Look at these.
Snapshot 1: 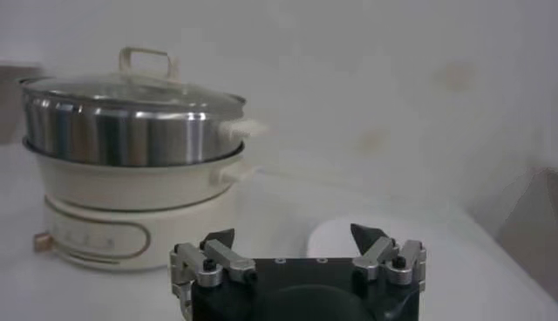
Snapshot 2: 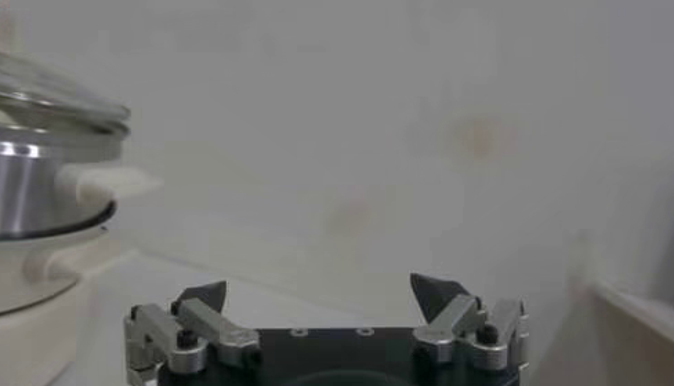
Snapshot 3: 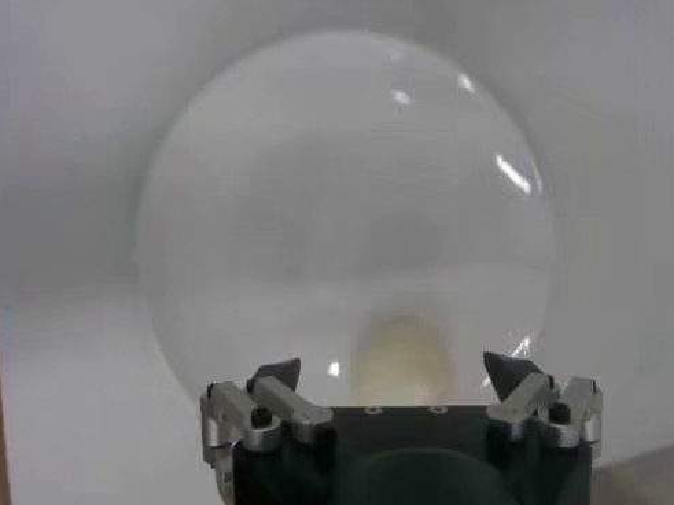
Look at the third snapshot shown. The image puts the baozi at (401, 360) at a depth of 33.0 centimeters.
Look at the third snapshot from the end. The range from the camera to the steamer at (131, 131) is 30.7 centimeters.
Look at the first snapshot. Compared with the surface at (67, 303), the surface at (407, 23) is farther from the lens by 32.3 centimeters.
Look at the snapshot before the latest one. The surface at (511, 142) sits 70.8 centimeters from the camera.
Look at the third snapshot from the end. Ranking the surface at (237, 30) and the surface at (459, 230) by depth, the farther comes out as the surface at (237, 30).
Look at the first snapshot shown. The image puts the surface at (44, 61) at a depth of 83.2 centimeters.
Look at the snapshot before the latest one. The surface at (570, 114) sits 70.4 centimeters from the camera.
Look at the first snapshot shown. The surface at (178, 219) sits 36.6 centimeters from the camera.
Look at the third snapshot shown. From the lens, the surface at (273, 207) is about 32.5 centimeters away.
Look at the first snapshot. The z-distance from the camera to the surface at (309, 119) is 74.0 centimeters.
